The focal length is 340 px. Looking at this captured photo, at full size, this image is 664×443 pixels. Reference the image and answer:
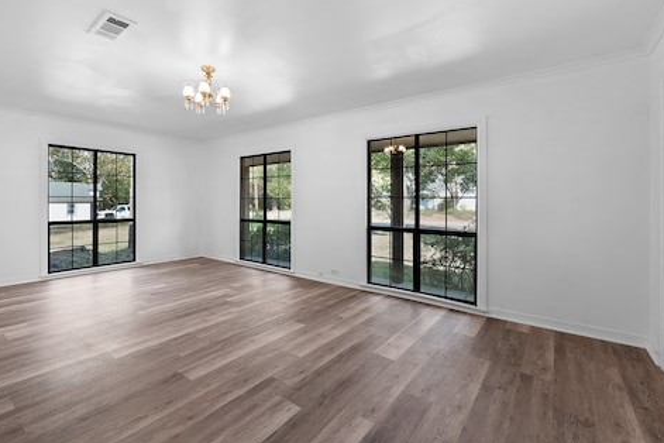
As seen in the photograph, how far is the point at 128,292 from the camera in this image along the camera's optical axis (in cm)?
458

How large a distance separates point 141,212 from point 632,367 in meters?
7.16

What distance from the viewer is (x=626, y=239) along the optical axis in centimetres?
365

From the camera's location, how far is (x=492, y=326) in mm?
4002

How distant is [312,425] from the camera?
2.10m

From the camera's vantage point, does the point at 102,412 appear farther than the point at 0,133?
No

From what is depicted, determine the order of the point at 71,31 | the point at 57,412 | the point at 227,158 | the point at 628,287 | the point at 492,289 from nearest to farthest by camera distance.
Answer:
the point at 57,412 < the point at 71,31 < the point at 628,287 < the point at 492,289 < the point at 227,158

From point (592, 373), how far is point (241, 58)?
3.98 m

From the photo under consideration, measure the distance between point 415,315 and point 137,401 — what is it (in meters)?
3.03

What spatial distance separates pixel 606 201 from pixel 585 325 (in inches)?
48.8

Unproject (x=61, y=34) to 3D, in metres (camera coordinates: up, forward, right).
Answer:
(1.57, 2.53, -2.28)

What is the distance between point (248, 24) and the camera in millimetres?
2559

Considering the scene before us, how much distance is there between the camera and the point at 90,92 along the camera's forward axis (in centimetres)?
395

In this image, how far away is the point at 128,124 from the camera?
19.0ft

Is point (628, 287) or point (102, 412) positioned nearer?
point (102, 412)

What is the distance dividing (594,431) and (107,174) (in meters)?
7.11

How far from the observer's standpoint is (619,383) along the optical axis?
2912 mm

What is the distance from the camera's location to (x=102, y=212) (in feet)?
19.1

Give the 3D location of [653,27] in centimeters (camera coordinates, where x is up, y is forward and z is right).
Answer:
(155, 306, 251)

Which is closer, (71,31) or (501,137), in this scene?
(71,31)

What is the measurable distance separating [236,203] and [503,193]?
15.9ft

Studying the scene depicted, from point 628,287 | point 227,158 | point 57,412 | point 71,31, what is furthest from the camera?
point 227,158

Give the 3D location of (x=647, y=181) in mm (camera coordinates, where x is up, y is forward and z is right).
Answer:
(378, 3531, 2804)
